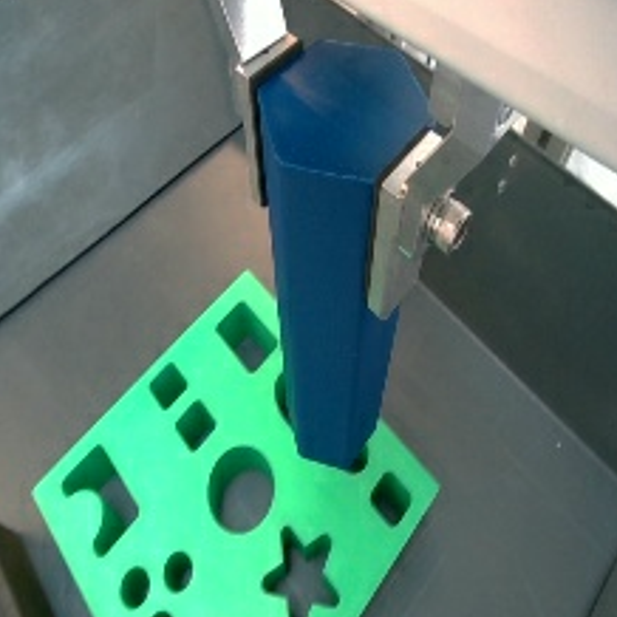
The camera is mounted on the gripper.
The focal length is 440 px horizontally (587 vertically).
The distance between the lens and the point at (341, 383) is 17.0 centimetres.
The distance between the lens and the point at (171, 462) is 35.3 centimetres.
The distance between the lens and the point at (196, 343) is 39.7 centimetres.
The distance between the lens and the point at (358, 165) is 11.8 centimetres.
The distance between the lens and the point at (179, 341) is 39.8 centimetres.
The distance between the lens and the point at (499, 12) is 7.1 centimetres.
